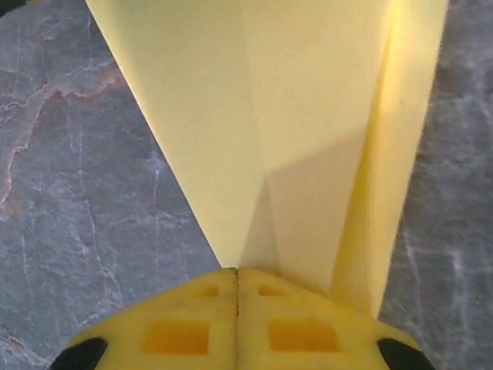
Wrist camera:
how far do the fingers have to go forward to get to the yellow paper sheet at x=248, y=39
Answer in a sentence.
Along the tool axis, the yellow paper sheet at x=248, y=39 sits beyond the tool tip by 27 mm.
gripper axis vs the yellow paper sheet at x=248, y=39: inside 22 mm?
no
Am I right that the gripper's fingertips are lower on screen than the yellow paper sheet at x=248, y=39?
Yes.
